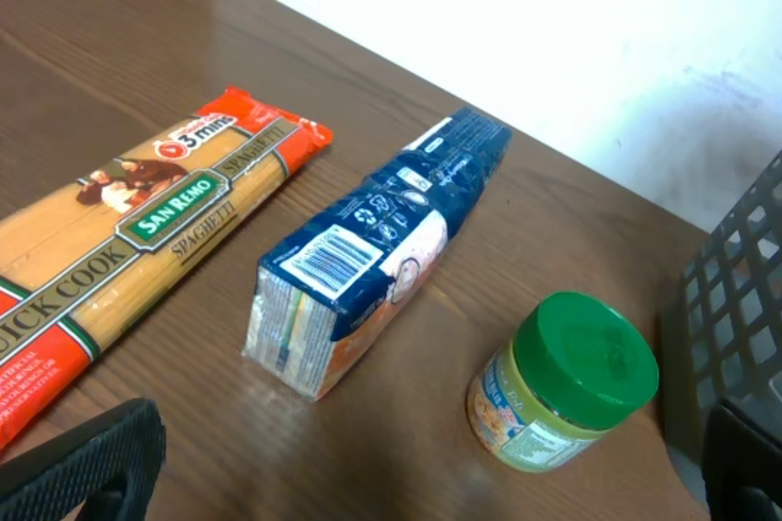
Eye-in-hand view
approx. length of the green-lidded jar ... 10 cm
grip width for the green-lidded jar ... 6 cm
